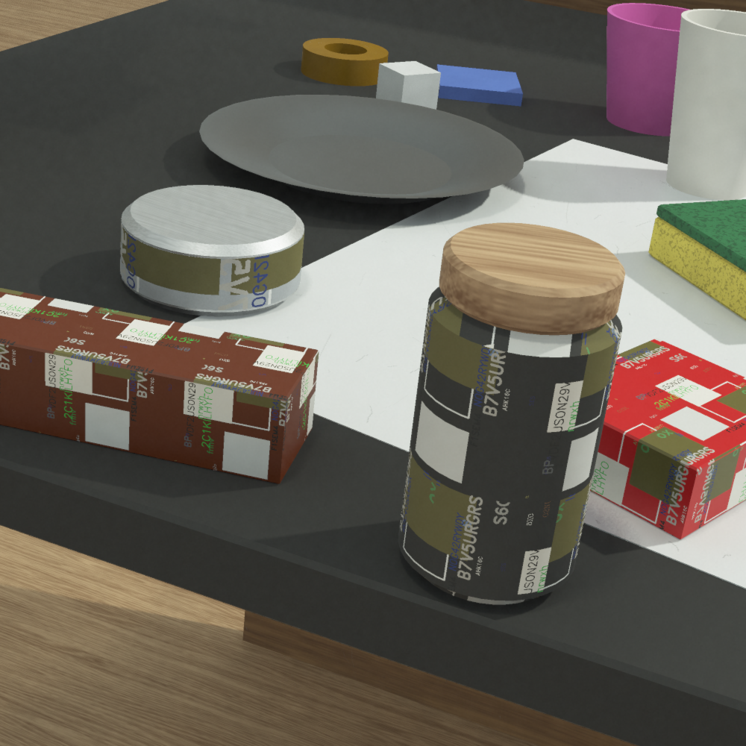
Prompt: So how far away from us is point <356, 741> in this picture, in centimetres? Just the number.
Response: 166

Prompt: Is the plate near <361, 148> less than 40 cm away from where the picture was taken? (Y/N)
Response: N

Prompt: Which of the box near <673, 439> or the cup near <641, 66> is the shorter distance from the camera?
Response: box

Prompt: depth check: the block near <408, 83> vs point <536, 214>, which is farther
Response: block near <408, 83>

Prompt: Okay, point <694, 274> versus point <249, 414>: which one's closer to the camera?
Response: point <249, 414>

Prompt: the depth at point <227, 466>, in centimetres? Just the number.
Response: 50

Prompt: What's the distance to point <625, 317> from the camera position, in centimetres? Just the number.
Response: 66

Prompt: Say the depth of point <713, 187>. Report lengths in centimetres. Just the number.
Response: 84

